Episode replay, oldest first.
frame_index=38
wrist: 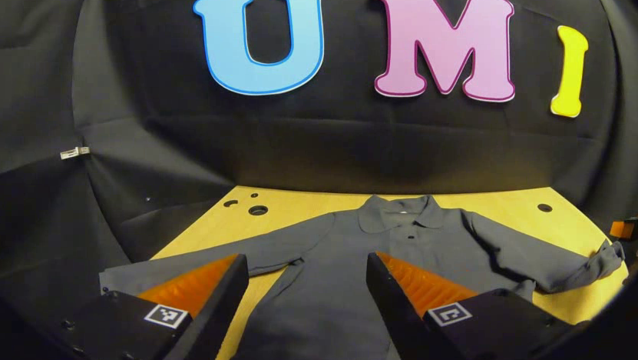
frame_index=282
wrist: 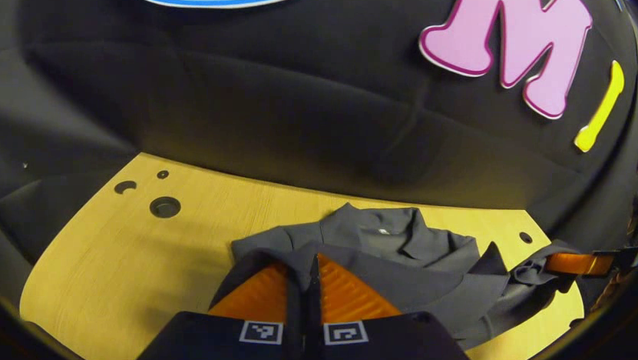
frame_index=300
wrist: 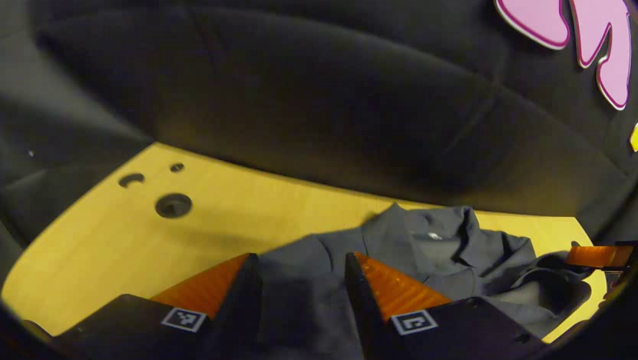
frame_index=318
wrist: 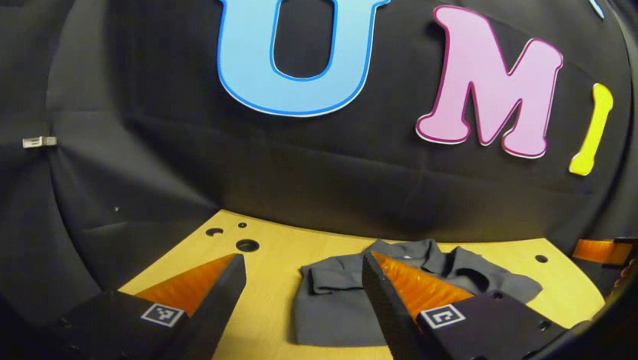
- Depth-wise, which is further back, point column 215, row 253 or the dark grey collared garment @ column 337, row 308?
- point column 215, row 253
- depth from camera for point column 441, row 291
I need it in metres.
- 0.101 m
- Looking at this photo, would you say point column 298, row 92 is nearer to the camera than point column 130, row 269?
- yes
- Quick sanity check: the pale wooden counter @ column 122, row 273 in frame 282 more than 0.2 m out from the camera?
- yes
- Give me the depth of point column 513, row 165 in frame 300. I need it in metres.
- 0.275 m
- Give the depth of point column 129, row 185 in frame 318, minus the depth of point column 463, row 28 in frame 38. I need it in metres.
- 0.149 m
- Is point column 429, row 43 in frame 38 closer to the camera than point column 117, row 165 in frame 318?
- yes
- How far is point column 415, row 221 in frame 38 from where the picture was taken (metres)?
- 0.568 m
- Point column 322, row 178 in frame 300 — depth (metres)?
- 0.369 m
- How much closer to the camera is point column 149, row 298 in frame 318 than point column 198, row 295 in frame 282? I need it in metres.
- 0.179 m
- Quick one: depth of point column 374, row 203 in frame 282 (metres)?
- 0.490 m
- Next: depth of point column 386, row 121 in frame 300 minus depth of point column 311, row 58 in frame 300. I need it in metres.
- 0.051 m
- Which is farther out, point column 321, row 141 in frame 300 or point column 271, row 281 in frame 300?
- point column 321, row 141 in frame 300
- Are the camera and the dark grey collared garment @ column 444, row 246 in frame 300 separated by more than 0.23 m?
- yes
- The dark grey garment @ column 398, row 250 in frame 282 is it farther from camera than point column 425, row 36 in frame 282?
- yes
